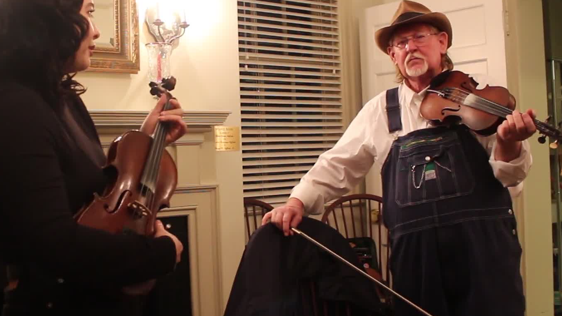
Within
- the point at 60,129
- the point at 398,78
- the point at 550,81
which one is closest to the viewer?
the point at 60,129

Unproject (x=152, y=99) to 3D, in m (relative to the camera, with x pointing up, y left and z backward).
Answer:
(0.26, 0.58, -2.75)

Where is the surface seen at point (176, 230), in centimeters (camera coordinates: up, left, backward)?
(-32, 46, -272)

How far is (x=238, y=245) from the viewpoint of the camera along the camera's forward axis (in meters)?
2.89

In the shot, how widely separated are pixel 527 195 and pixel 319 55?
57.1 inches

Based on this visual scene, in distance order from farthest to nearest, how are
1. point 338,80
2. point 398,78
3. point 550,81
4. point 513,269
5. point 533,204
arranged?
point 550,81 > point 338,80 > point 533,204 > point 398,78 > point 513,269

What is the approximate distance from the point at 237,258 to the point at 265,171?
0.75 metres

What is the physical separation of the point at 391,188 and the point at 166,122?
86 centimetres

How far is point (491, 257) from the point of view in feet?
5.85

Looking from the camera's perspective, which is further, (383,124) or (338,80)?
(338,80)

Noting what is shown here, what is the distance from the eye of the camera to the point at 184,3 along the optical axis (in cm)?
279

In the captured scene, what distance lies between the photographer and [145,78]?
108 inches

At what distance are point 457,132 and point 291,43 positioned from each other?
194cm

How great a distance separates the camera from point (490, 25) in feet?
10.5

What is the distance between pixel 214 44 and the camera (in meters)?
2.91

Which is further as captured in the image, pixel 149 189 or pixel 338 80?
pixel 338 80

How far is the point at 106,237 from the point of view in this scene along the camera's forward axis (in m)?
1.02

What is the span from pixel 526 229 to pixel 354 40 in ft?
4.99

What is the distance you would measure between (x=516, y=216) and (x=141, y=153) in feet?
8.20

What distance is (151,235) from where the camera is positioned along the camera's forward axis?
1169mm

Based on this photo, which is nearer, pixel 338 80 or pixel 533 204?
pixel 533 204

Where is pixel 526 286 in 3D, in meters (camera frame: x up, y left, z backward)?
(-0.66, -1.26, -3.26)

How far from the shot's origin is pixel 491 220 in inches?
71.5
